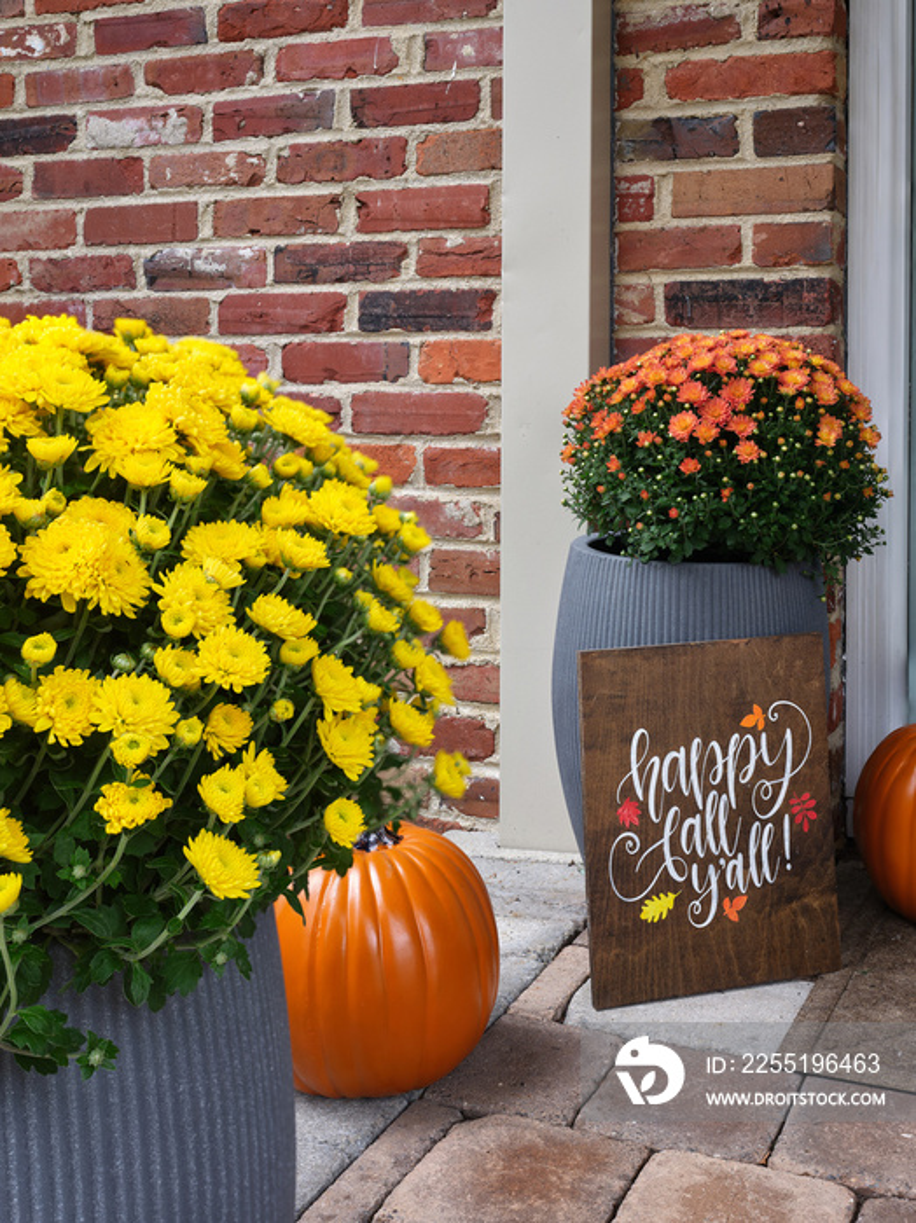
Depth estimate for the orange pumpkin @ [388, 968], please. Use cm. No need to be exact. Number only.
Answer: 184
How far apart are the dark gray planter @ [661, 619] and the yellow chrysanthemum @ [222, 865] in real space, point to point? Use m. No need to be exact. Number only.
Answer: 0.97
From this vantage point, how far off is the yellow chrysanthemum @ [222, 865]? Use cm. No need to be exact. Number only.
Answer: 127
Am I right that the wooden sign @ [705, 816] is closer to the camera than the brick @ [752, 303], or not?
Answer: Yes
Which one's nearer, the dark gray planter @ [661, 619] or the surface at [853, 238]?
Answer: dark gray planter @ [661, 619]
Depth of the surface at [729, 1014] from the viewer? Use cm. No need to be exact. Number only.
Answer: 204
